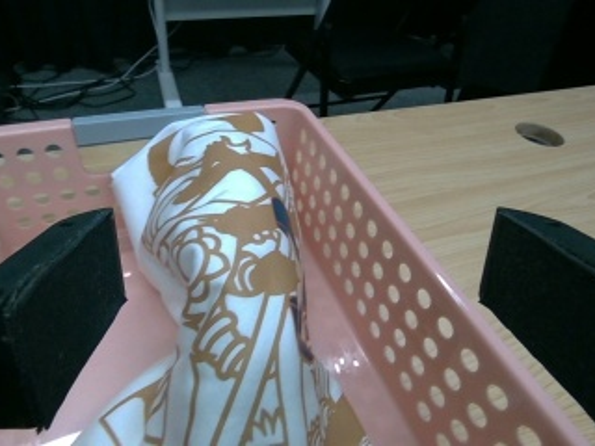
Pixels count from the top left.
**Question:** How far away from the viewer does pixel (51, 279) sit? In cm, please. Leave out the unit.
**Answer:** 7

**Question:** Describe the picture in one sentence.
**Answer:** A white cloth with a brown printed design lies bunched up in a pink perforated basket on a wooden table, with black gripper fingers at both sides and a dark chair behind.

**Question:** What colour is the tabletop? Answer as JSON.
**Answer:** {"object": "tabletop", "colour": "light brown"}

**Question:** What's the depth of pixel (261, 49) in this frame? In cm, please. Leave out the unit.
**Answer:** 224

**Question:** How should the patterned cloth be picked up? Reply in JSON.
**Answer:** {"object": "patterned cloth", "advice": "Pinch a raised fold gently and lift straight up, keeping clear of the container's sides."}

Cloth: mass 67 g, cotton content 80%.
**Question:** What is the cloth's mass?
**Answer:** The cloth's mass is 67 g.

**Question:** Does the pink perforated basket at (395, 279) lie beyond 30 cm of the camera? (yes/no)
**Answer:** No.

